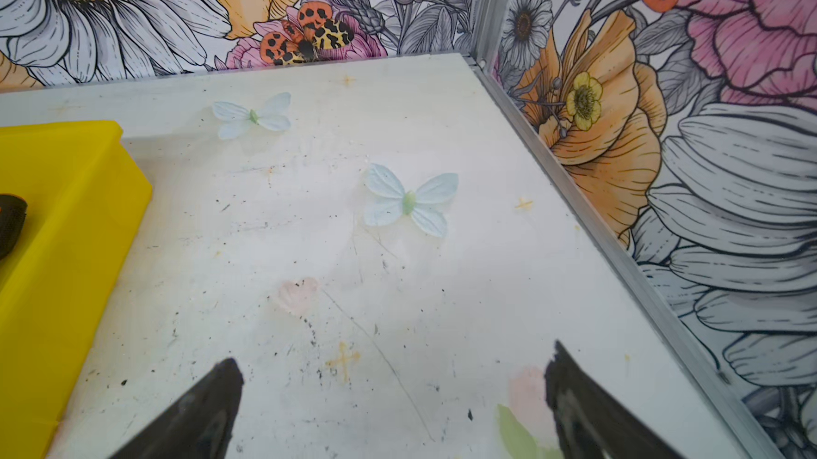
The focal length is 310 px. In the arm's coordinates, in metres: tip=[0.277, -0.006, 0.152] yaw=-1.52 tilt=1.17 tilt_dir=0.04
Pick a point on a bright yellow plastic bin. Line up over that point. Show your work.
Bright yellow plastic bin: pixel (77, 240)
Going straight down, the gripper lands at: (386, 428)
Offset right in the picture ≈ -0.224 m
Offset up in the picture ≈ 0.101 m
Picture right, in the arm's axes = (cos(yaw), sin(yaw)) = (cos(-1.52), sin(-1.52)) = (0.051, -0.999)
Picture up, in the arm's axes = (-sin(yaw), cos(yaw)) = (0.999, 0.051)
Move = offset right × picture right + offset up × picture up = -0.224 × (0.051, -0.999) + 0.101 × (0.999, 0.051) = (0.089, 0.229) m
New position = tip + move = (0.277, -0.006) + (0.089, 0.229) = (0.366, 0.223) m
Distance to move = √(0.089² + 0.229²) = 0.246 m
Lined up already (within 0.02 m)? 0.246 ≥ 0.02, so no
